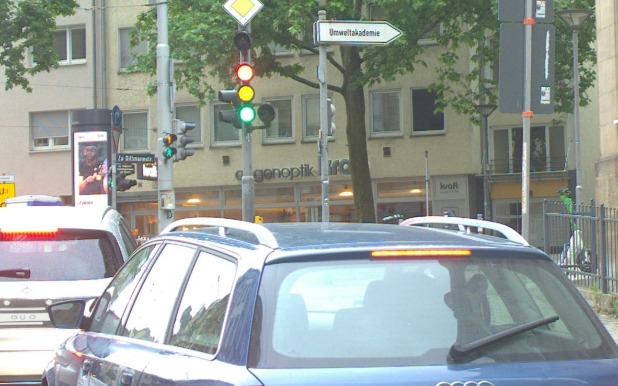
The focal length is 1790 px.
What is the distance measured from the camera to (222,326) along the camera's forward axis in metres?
6.12

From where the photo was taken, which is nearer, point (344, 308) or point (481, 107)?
point (344, 308)

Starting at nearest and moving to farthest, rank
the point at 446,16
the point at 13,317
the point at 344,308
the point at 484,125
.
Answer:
the point at 344,308
the point at 13,317
the point at 446,16
the point at 484,125

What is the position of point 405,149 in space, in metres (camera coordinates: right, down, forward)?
(3.13, -1.39, 57.89)

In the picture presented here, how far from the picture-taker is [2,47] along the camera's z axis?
2565 inches

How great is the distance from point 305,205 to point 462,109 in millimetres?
6457

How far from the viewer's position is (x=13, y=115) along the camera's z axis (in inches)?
2558

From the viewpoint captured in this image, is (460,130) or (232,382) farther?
(460,130)

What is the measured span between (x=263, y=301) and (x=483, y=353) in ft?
2.36

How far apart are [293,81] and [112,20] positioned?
7.85 m

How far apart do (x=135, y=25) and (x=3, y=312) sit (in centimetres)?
5244

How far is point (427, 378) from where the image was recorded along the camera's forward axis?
17.7ft

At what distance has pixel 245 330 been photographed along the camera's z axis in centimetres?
563

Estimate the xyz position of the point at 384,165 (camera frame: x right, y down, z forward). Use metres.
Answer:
(2.12, -0.78, 50.54)

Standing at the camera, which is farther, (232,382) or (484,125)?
(484,125)

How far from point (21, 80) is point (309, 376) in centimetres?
6054

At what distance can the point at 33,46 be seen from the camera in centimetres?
5556

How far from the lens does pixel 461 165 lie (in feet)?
188

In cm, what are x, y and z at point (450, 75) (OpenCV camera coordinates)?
(455, -375, 5754)

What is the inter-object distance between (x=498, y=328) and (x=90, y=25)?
59468 millimetres

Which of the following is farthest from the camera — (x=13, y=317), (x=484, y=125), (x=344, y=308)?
(x=484, y=125)

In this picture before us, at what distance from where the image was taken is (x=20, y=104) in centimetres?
6485

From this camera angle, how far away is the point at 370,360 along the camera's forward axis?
18.1 ft
